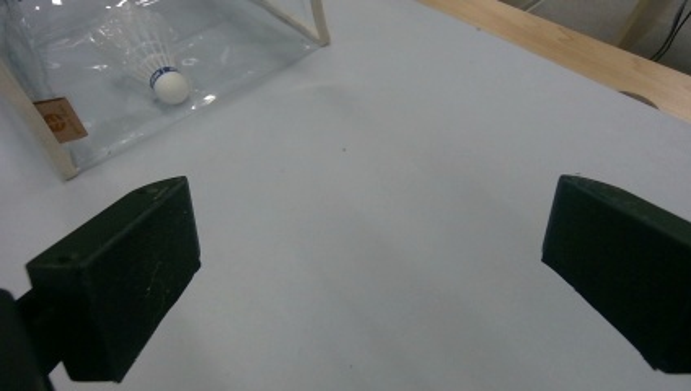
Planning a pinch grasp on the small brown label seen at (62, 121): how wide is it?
1.7 cm
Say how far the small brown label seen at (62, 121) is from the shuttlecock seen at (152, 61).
11.5 cm
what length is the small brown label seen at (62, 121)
2.8 cm
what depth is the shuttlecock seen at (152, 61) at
31.8 cm
